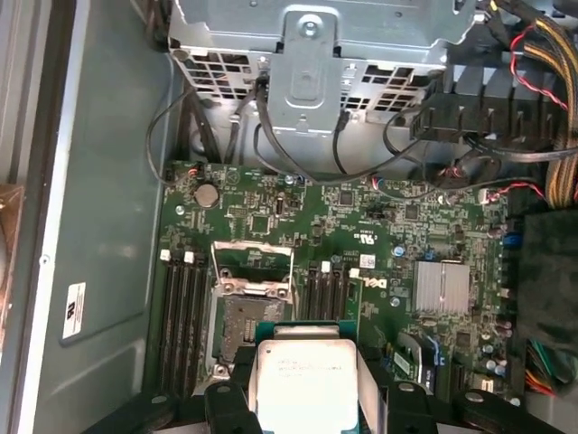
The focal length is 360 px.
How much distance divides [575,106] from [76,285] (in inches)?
12.94

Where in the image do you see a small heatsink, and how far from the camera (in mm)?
[442, 287], 301 mm

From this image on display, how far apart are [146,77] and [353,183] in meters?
0.19

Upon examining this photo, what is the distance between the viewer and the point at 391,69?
25.2 centimetres

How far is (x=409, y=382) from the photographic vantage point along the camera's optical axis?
0.11m

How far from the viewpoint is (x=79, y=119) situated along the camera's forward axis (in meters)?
0.19

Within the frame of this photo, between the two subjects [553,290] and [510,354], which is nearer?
[553,290]

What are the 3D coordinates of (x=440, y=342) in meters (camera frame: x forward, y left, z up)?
(0.307, -0.132, -0.104)

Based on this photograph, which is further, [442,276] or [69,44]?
[442,276]

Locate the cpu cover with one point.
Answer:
[250, 264]

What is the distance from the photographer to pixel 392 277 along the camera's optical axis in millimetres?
311

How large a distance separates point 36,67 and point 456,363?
488mm

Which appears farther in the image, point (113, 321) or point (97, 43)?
point (113, 321)

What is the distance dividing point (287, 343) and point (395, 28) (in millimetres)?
217

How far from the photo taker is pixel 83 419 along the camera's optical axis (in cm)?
23.2

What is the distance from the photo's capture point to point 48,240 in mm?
169

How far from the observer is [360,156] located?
13.10 inches

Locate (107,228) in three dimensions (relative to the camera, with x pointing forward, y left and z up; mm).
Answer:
(235, 118, -5)

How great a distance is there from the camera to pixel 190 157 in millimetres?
339
